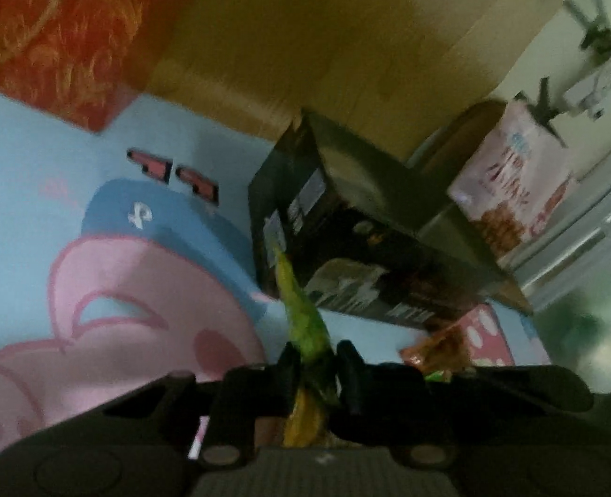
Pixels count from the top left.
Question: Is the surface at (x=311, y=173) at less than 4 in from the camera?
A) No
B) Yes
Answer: A)

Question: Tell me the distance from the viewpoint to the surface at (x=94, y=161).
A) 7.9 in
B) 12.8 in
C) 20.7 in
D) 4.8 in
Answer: A)

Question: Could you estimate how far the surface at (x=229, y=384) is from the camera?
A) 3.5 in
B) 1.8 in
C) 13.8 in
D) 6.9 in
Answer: A)

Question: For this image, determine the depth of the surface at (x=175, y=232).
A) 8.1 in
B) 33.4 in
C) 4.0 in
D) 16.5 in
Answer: A)

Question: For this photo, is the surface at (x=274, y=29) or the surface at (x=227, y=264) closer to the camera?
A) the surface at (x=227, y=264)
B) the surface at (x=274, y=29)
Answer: A)

